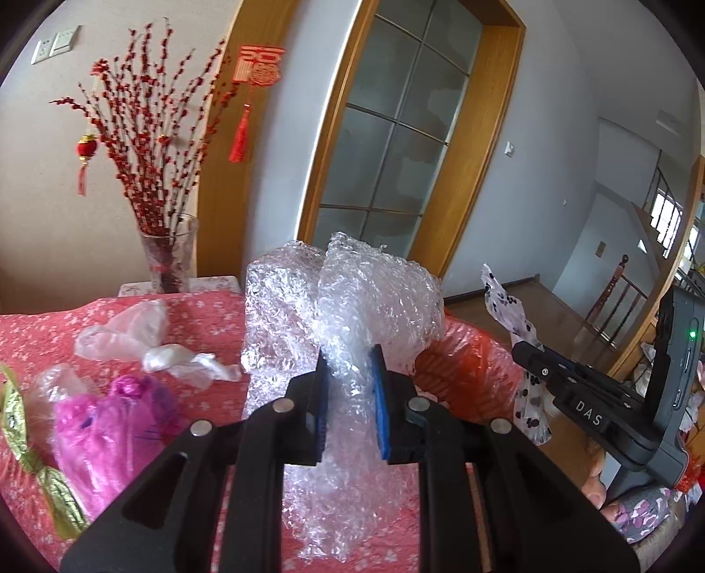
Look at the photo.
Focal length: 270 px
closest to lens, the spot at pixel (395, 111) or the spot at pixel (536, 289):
The spot at pixel (395, 111)
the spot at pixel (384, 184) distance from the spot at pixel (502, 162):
0.79 meters
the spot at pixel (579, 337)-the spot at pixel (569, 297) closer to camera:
The spot at pixel (579, 337)
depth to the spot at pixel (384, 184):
1.41 meters
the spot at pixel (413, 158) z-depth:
1.40 meters
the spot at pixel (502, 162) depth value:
1.37 meters
